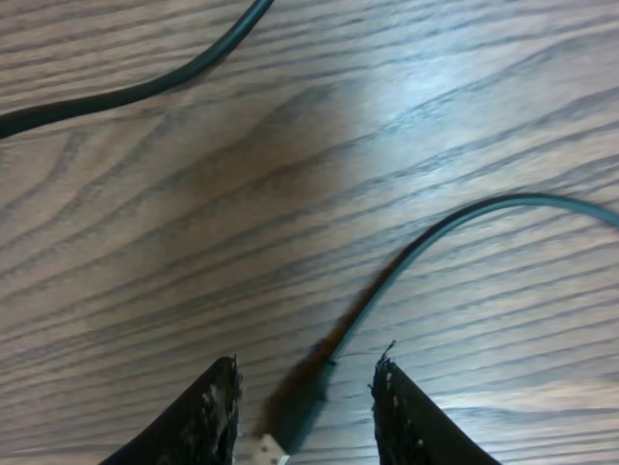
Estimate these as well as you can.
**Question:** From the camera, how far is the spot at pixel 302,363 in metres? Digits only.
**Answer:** 0.158

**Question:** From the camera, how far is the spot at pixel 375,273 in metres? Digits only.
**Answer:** 0.149

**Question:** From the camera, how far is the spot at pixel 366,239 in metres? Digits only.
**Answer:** 0.147

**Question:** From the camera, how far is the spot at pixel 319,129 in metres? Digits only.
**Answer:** 0.140

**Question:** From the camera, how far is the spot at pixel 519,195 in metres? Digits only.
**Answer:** 0.141

